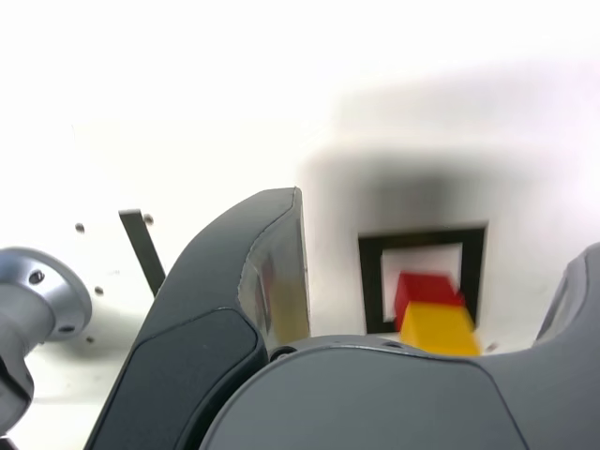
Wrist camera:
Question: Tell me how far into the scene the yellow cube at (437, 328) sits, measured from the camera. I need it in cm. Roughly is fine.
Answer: 25 cm.

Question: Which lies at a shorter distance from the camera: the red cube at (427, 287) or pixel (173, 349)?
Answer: Pixel (173, 349).

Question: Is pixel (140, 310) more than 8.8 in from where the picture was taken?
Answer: Yes.

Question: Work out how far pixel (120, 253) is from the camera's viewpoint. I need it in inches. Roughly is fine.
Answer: 13 in.

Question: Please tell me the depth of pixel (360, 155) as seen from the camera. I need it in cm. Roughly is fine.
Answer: 26 cm.

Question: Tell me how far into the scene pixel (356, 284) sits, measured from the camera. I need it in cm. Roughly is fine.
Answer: 31 cm.

